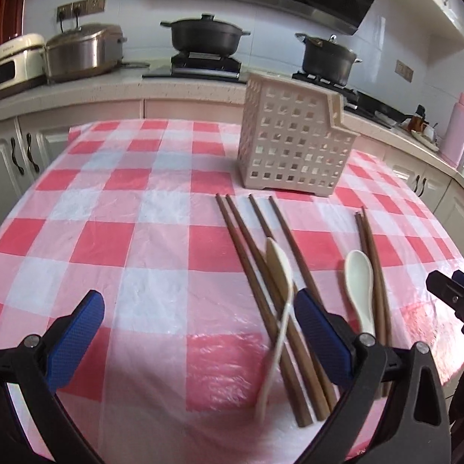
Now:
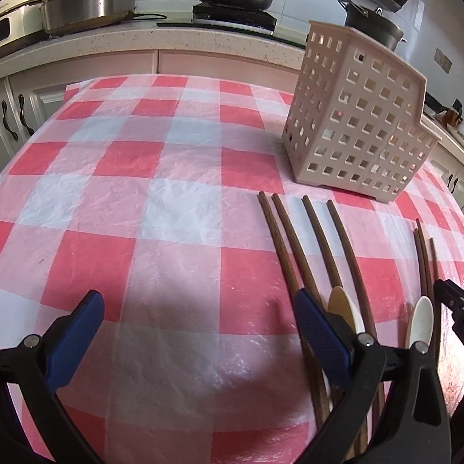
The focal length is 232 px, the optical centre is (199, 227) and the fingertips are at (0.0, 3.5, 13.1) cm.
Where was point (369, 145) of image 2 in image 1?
[293, 152]
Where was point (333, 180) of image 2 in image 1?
[272, 182]
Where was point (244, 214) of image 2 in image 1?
[205, 207]
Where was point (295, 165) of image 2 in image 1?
[243, 175]
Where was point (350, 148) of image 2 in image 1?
[279, 156]
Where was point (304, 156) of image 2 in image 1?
[246, 168]
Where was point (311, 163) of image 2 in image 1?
[252, 171]
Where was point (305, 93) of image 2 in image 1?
[246, 124]
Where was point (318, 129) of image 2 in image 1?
[252, 147]
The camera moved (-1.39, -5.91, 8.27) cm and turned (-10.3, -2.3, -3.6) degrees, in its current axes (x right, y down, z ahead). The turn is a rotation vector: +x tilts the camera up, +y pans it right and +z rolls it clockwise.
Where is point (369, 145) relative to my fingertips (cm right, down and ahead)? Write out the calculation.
Same point in image 1: (293, 152)
Lens distortion: too large to triangulate
Depth ≈ 15.4 cm
Right of the camera ≈ 14.9 cm
Down from the camera ≈ -7.3 cm
From the fingertips = (right, down, depth) - fingertips = (14.9, -7.3, 15.4) - (0.0, 3.5, 13.1) = (14.9, -10.8, 2.3) cm
Would closing now pinch that exact spot? no
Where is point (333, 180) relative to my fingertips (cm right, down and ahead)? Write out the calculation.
Same point in image 1: (272, 182)
Lens distortion: too large to triangulate
Depth ≈ 19.3 cm
Right of the camera ≈ 12.8 cm
Down from the camera ≈ -4.6 cm
From the fingertips = (right, down, depth) - fingertips = (12.8, -4.6, 19.3) - (0.0, 3.5, 13.1) = (12.8, -8.1, 6.2) cm
Would closing now pinch that exact spot? no
